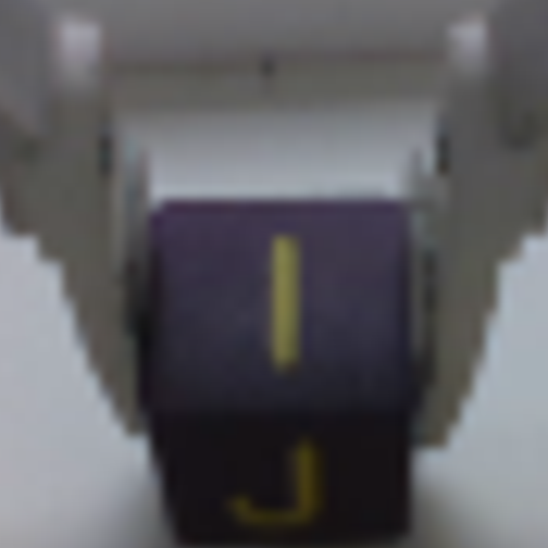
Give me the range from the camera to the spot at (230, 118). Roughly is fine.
28 cm.
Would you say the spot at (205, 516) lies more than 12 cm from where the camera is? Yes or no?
Yes.
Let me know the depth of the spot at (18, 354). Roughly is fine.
23 cm.
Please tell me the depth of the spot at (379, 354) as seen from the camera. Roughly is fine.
18 cm.
